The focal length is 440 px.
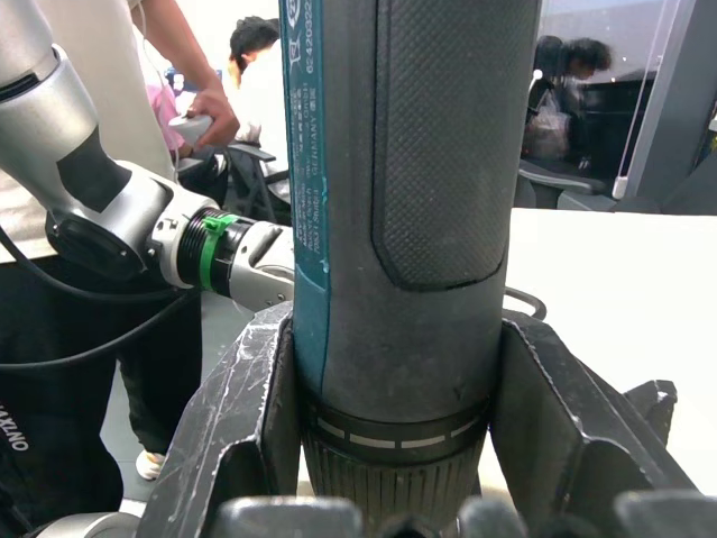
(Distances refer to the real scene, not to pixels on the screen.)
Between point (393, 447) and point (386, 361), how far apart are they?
17 millimetres

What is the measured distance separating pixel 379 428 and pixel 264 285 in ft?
0.64

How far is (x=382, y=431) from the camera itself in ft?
0.24

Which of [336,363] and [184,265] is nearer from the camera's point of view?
[336,363]

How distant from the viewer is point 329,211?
6.3 cm

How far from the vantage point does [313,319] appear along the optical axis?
0.233ft

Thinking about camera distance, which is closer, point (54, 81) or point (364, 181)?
point (364, 181)

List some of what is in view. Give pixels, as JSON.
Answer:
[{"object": "person", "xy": [212, 105]}]

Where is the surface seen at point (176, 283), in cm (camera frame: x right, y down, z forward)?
(-11.7, 1.0, 28.8)

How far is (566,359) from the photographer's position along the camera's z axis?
69 millimetres

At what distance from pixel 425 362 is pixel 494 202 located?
1.03 inches

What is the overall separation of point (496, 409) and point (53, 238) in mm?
285

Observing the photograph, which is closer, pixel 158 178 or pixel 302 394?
pixel 302 394

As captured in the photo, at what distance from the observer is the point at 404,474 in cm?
7.7

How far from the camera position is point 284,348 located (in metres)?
0.07

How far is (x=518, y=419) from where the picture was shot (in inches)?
2.85

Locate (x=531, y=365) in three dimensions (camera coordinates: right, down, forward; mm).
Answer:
(27, 15, 69)

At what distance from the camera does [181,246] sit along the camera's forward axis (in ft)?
0.89
